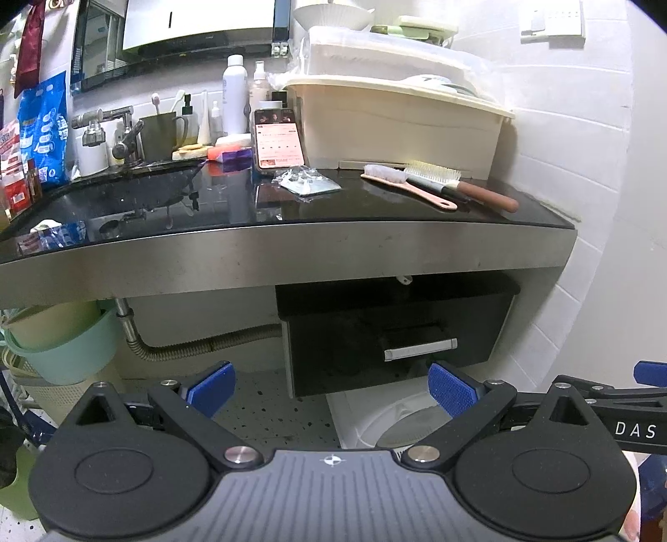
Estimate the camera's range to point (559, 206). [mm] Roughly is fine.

443

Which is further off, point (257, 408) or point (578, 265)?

point (257, 408)

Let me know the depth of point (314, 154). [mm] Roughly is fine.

487

